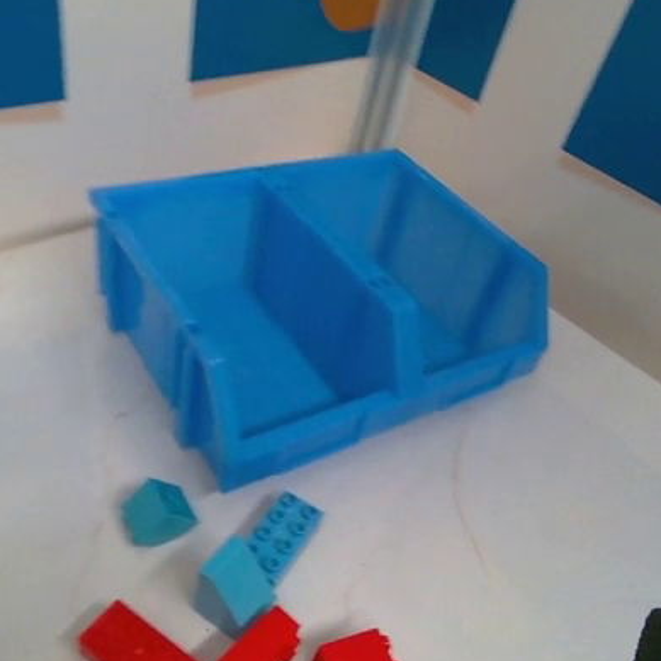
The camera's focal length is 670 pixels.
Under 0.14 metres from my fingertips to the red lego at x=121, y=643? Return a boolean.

false

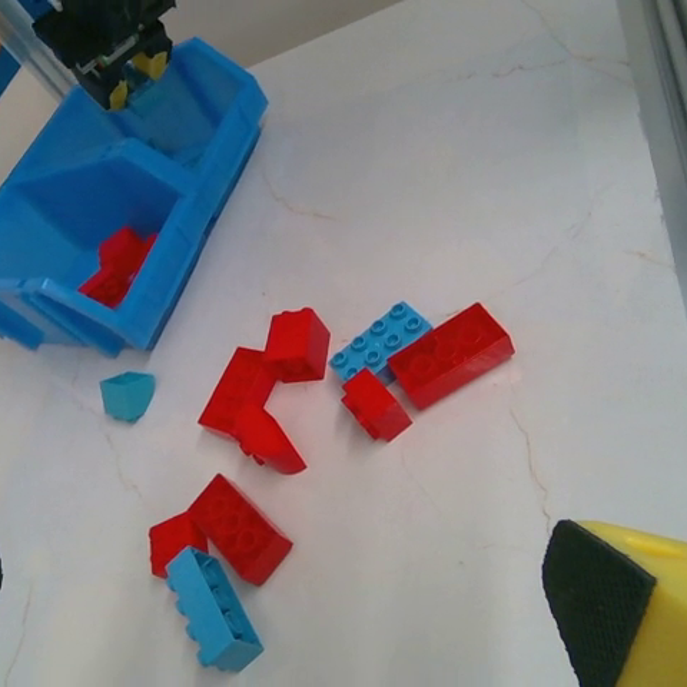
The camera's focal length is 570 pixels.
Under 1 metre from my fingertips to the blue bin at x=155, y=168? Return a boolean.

true

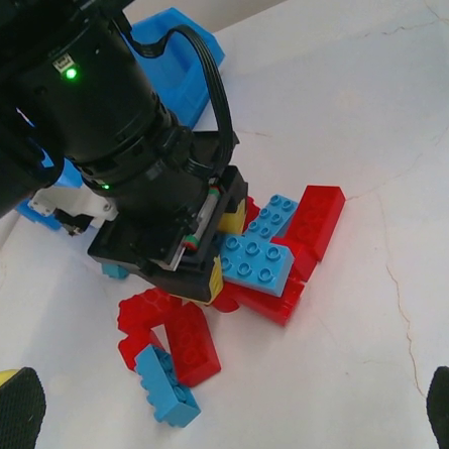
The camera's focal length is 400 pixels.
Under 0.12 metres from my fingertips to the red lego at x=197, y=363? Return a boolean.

false

